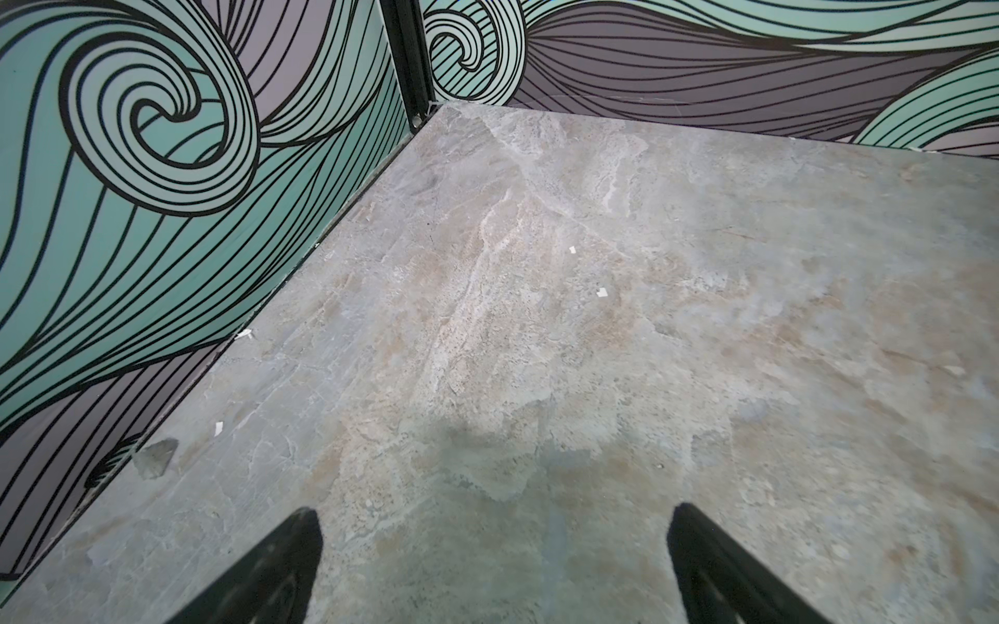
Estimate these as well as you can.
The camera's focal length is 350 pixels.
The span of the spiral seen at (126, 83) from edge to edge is 10.7 centimetres.
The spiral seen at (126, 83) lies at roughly 19.3 centimetres from the camera.
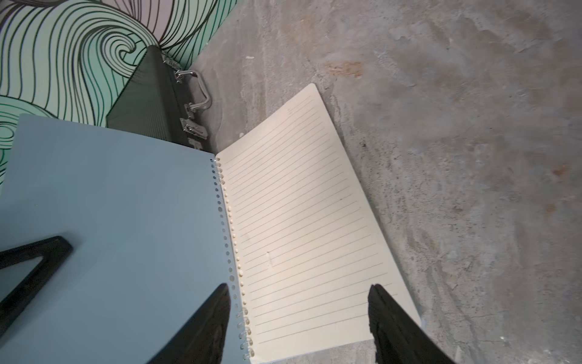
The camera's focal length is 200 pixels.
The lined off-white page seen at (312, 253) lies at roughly 22.3 centimetres from the camera.
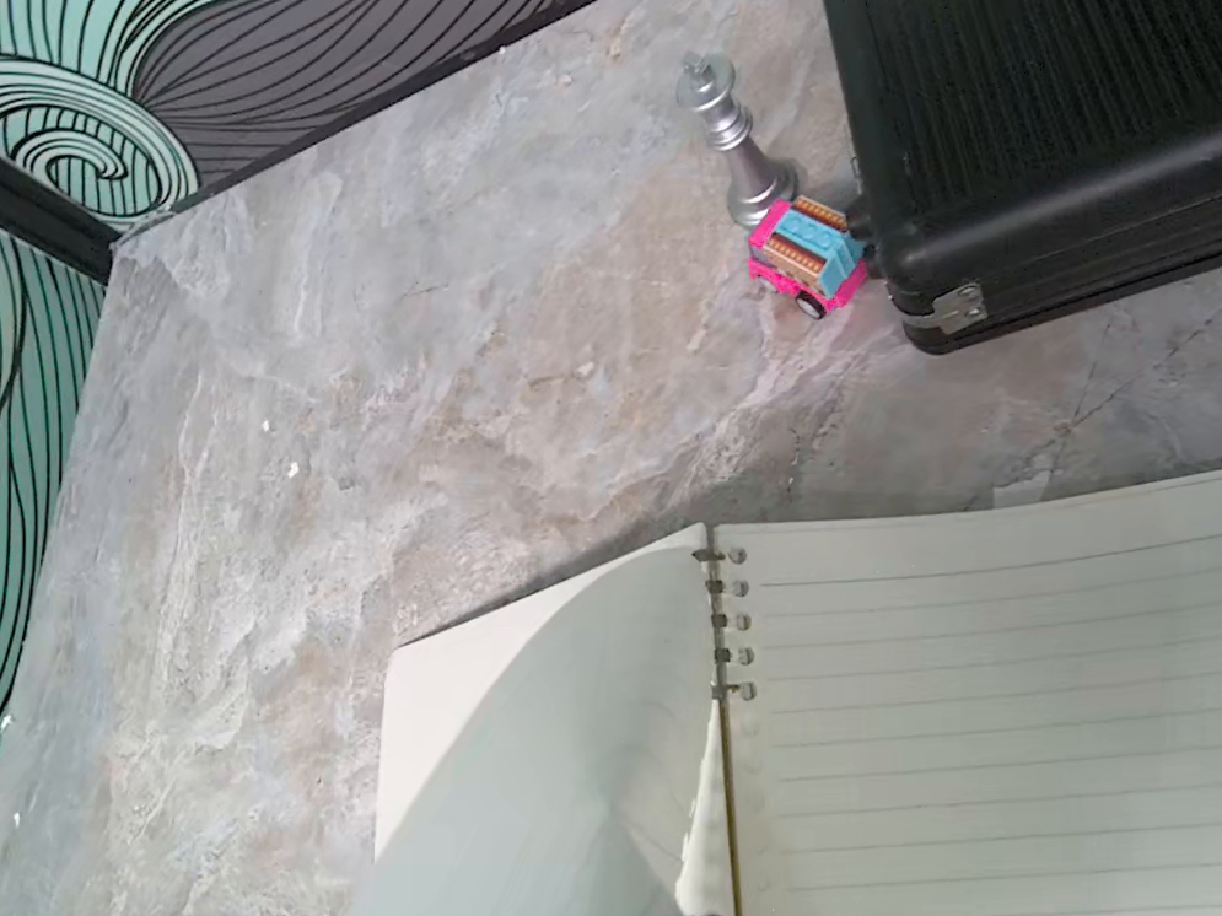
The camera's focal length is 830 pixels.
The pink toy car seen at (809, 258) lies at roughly 29.9 centimetres from the camera.
